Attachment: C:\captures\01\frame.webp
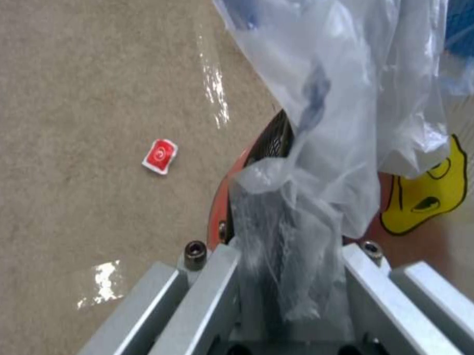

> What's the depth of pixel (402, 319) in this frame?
It's 62 millimetres away.
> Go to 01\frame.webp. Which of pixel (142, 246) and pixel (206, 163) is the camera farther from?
My answer is pixel (206, 163).
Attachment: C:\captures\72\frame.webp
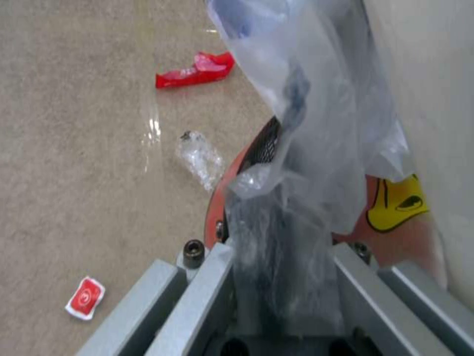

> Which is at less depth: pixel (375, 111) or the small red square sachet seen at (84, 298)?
Pixel (375, 111), by the look of it.
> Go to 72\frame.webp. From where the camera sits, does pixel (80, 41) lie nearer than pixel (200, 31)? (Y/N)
Y
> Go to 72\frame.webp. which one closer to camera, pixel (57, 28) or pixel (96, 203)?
Pixel (96, 203) sits closer.
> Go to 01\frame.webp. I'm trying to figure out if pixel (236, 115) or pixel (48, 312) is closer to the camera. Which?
The closer one is pixel (48, 312).
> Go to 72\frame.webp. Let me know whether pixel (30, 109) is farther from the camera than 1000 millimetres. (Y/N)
N
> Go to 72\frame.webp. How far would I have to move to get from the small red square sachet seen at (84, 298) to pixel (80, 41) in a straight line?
I'd say 478 millimetres.
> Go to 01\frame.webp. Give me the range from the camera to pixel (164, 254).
It's roughly 420 millimetres from the lens.
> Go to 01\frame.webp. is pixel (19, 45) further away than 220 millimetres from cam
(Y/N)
Y
